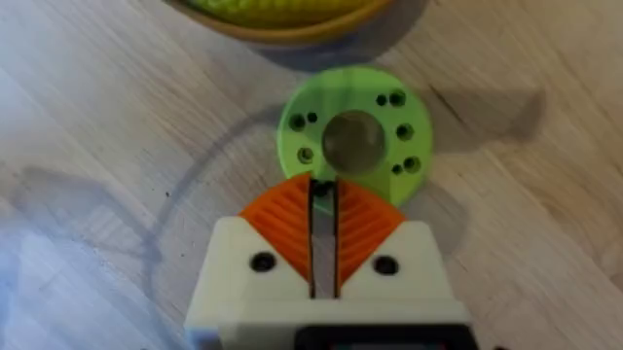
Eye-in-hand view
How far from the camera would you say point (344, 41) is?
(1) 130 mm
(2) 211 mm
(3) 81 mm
(2)

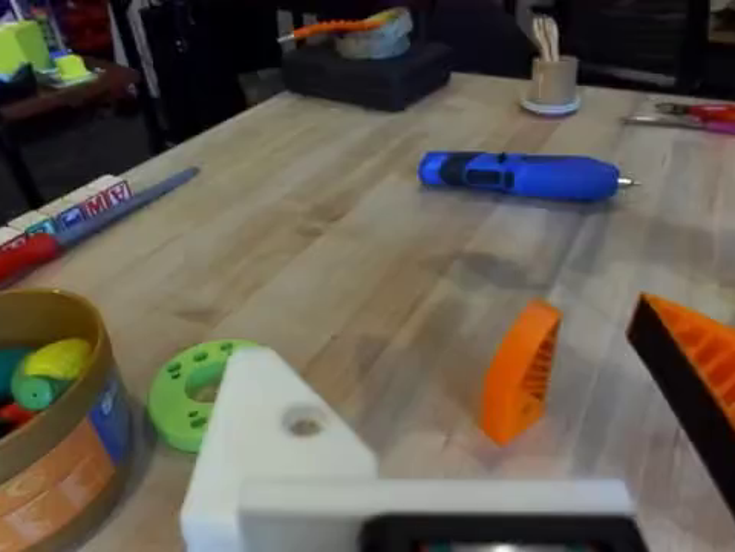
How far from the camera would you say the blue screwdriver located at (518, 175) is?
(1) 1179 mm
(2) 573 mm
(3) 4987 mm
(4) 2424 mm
(2)

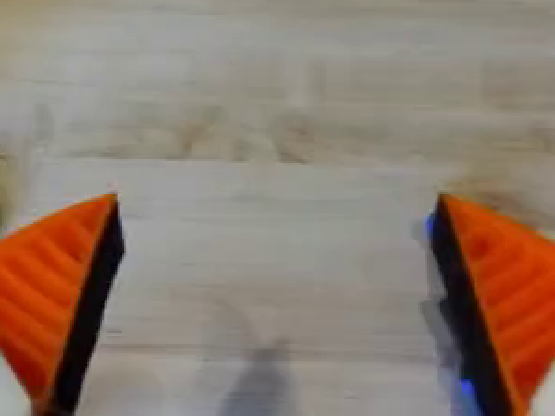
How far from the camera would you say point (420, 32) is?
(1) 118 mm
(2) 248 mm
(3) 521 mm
(3)

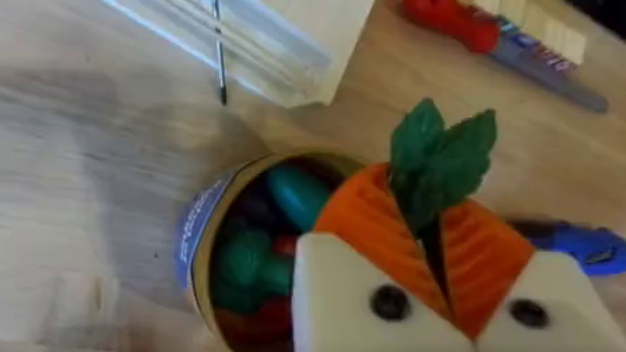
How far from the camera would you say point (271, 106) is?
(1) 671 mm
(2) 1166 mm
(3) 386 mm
(3)

